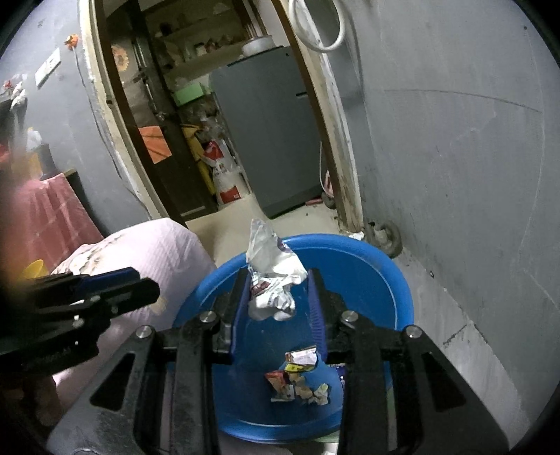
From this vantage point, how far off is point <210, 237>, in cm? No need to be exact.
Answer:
about 133cm
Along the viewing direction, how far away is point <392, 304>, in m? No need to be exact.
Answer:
about 0.18m
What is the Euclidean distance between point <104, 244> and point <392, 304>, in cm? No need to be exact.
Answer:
about 42cm
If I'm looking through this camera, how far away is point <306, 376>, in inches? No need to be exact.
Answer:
about 14in
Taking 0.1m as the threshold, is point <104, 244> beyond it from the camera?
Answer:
yes
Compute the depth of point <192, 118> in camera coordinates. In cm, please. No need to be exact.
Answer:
about 151cm
